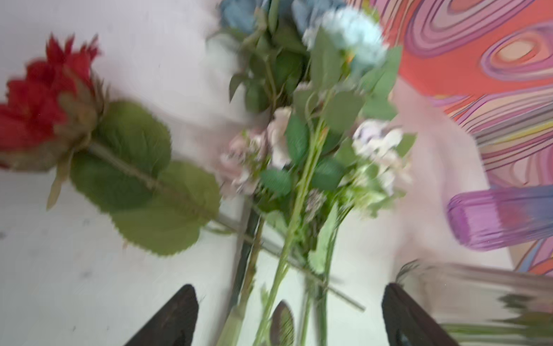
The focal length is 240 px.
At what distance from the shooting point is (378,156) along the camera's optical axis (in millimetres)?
207

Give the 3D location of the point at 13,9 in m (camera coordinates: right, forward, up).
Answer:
(-0.193, 0.183, 0.113)

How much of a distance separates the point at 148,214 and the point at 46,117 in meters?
0.089

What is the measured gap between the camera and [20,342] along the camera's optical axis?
143 millimetres

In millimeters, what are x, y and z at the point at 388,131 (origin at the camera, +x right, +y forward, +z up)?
(102, 208, 35)

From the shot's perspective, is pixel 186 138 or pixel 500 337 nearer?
pixel 186 138

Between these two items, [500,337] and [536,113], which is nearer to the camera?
[500,337]

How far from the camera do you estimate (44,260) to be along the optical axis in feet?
0.513

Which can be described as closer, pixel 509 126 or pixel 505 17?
pixel 505 17

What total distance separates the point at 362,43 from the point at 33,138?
0.228 m

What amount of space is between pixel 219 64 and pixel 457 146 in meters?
0.642

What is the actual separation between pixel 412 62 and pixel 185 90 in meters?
0.542

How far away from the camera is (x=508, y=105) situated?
24.54 inches

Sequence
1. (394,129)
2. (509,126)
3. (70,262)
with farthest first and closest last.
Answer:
(509,126), (394,129), (70,262)

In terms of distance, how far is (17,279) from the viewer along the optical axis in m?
0.149

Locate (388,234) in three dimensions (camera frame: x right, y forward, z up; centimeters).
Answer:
(16.5, 34.3, -8.4)

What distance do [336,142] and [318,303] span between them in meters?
0.154

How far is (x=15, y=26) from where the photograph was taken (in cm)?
18.1

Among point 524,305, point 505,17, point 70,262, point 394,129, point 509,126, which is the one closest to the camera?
point 70,262

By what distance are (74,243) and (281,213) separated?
14.4 centimetres

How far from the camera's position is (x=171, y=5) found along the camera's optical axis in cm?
25.5

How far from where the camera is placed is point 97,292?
16.5 cm

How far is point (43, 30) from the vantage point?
18.9cm
